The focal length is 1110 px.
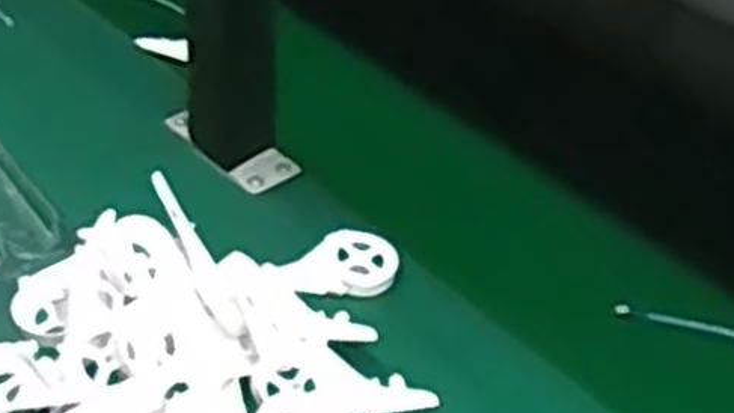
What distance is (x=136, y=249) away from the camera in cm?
60.0

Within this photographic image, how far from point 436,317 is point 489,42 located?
2.723ft

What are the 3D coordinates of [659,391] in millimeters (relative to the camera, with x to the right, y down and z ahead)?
(166, 105, 660)

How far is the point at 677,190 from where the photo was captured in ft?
4.888

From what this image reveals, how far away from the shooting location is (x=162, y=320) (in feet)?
1.889

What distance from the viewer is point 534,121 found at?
4.818 feet

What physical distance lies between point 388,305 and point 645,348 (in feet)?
0.502

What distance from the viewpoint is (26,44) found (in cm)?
84.4

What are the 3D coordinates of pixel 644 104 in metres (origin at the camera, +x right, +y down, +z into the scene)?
(0.352, -0.131, 1.450)

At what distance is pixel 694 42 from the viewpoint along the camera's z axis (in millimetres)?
1399

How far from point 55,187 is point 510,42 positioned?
0.764 metres

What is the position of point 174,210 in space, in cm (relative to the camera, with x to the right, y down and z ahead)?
(-10.4, 0.2, 59.1)

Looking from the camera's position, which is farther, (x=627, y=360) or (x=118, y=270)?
(x=627, y=360)

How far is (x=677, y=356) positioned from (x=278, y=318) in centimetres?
23.2

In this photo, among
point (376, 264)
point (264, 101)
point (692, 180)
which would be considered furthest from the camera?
point (692, 180)

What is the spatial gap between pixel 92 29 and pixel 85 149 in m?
0.108

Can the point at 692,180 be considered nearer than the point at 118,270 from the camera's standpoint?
No

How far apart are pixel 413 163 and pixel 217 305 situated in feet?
0.746

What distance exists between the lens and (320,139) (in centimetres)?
76.0

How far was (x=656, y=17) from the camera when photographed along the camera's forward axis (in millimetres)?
1399

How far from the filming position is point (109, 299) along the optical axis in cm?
58.0

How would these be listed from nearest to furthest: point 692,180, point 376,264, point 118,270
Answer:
point 118,270 < point 376,264 < point 692,180
